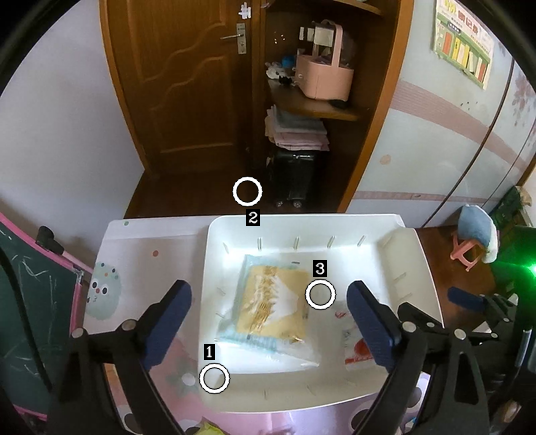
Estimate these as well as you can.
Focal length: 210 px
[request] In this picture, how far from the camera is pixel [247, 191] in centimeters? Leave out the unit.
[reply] 132
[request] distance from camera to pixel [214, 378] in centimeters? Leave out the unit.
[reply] 19
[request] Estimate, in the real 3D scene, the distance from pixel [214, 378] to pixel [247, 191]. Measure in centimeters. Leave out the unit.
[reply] 120
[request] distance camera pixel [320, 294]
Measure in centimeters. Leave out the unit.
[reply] 30
